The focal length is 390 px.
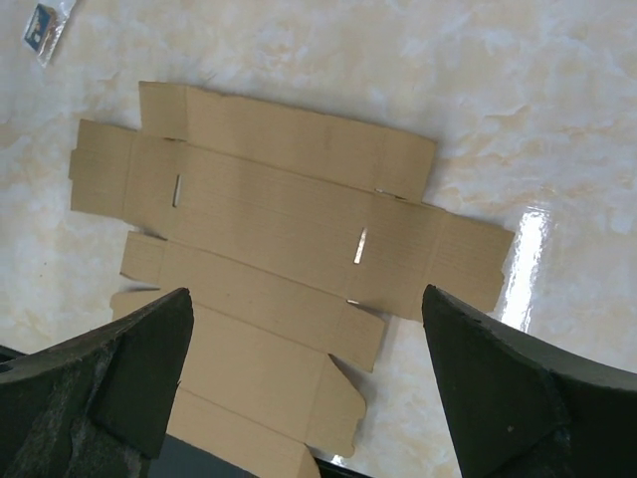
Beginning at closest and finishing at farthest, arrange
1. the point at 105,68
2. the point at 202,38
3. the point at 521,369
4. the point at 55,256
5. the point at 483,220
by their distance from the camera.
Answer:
1. the point at 521,369
2. the point at 483,220
3. the point at 202,38
4. the point at 105,68
5. the point at 55,256

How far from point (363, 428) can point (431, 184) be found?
209 mm

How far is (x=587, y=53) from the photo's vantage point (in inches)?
9.95

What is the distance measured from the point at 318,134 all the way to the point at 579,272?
212mm

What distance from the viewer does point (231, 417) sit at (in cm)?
36.5

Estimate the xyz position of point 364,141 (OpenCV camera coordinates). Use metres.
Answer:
(0.035, -0.075, 0.290)

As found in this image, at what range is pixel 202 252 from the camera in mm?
353

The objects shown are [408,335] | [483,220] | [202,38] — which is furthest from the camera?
[202,38]

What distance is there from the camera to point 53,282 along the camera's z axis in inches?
16.42

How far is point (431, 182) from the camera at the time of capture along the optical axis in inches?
11.45

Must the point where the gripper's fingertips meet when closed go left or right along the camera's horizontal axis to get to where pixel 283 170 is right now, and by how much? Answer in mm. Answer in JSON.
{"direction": "left", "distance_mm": 25}

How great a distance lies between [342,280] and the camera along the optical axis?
1.042ft

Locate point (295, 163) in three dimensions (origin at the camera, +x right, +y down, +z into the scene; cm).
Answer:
(-1.9, -6.4, 31.8)

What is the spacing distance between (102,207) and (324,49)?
9.91 inches

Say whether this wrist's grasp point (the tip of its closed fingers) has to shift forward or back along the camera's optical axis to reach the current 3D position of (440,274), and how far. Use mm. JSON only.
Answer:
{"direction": "forward", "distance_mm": 144}

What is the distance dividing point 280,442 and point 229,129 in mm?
280

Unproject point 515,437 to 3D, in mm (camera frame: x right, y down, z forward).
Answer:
(42, 42, 83)

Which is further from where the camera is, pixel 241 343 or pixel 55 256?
pixel 55 256

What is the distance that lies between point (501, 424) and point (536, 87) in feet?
0.828

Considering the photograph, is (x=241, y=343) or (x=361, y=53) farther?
(x=241, y=343)

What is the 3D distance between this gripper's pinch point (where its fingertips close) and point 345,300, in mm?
173

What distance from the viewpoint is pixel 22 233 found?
1.386 feet

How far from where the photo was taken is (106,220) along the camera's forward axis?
386 mm

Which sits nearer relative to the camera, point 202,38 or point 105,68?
point 202,38

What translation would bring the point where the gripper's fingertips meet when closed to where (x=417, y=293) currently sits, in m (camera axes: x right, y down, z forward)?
(0.080, 0.019, 0.152)

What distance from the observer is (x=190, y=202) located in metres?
0.351

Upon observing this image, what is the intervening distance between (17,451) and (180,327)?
0.234 ft
